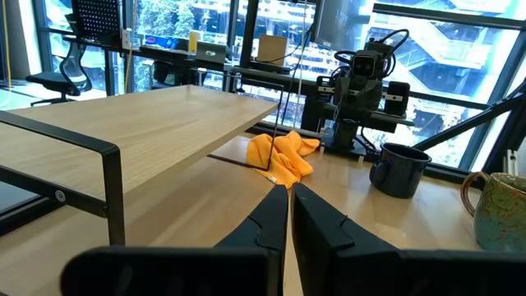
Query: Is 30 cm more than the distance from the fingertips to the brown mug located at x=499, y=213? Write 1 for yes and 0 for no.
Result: 0
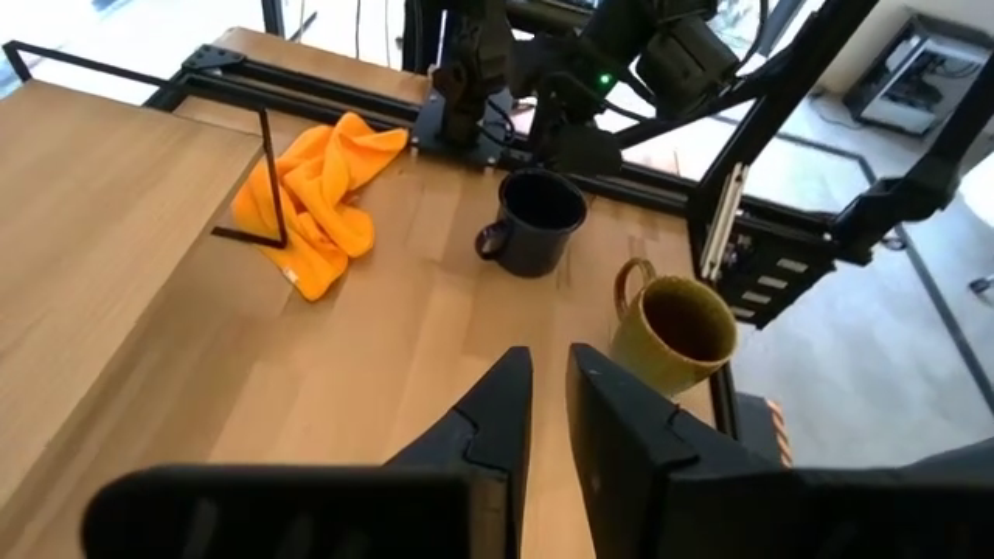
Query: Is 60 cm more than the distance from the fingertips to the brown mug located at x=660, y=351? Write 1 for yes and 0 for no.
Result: 1
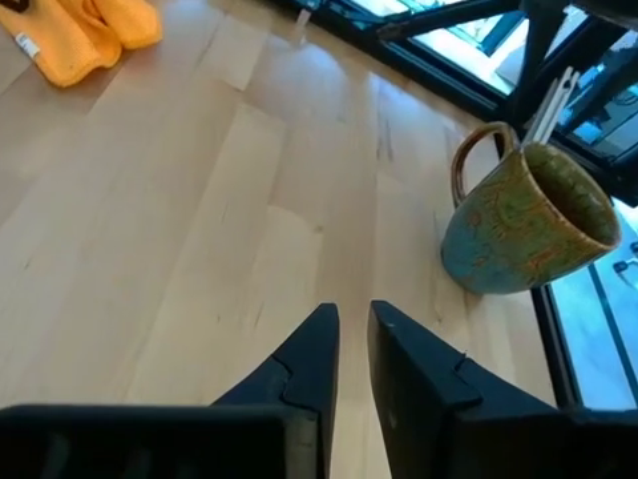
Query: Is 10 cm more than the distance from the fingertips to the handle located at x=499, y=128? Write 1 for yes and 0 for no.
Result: 0
